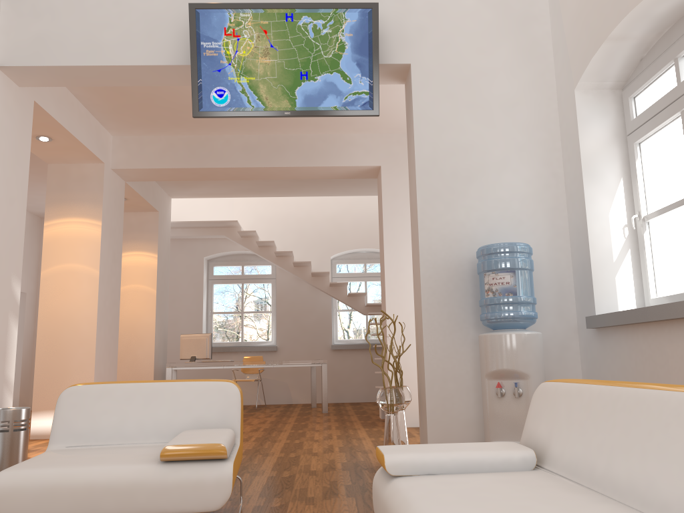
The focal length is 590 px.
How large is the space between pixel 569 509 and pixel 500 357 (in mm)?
2351

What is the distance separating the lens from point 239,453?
112 inches

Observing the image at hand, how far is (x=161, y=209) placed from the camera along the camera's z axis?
906cm

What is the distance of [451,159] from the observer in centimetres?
446

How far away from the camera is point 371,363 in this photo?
1049cm

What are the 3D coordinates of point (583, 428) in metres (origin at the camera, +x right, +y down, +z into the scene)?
(0.76, 0.54, 1.87)

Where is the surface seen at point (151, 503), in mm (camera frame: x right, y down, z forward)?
(-743, 964, 2314)

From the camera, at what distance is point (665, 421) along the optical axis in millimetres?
1477

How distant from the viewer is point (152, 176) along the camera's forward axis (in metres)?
7.18

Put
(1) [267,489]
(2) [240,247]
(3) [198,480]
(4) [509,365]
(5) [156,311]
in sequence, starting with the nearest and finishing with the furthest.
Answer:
(3) [198,480], (1) [267,489], (4) [509,365], (5) [156,311], (2) [240,247]

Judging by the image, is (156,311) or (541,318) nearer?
(541,318)

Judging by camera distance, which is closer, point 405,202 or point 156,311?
point 405,202

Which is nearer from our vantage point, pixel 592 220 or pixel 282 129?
pixel 592 220

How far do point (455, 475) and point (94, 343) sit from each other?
5323mm

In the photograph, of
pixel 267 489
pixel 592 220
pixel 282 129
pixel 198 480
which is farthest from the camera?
pixel 282 129

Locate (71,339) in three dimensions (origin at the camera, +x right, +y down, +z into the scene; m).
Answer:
(-2.90, 0.89, 6.35)

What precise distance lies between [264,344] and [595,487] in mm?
9425

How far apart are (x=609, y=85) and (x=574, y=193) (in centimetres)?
80

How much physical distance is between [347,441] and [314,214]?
6025 mm

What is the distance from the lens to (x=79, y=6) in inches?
180

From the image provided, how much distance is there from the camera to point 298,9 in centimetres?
435

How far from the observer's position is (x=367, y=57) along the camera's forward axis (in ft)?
14.4

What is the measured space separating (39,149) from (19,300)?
2.17 meters
